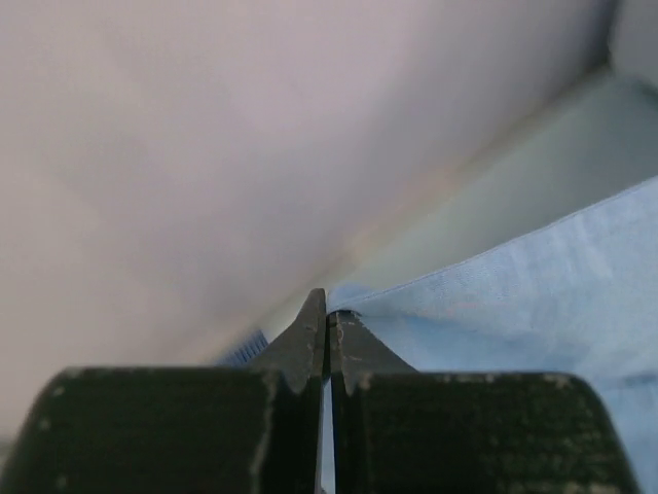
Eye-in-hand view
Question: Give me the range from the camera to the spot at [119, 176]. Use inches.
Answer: 11.3

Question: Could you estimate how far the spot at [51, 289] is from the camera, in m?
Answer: 0.329

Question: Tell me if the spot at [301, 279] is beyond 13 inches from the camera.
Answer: Yep.

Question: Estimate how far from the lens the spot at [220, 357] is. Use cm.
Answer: 53.0

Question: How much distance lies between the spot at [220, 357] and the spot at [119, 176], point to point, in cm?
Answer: 31.2

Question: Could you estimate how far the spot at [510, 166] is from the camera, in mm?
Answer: 525

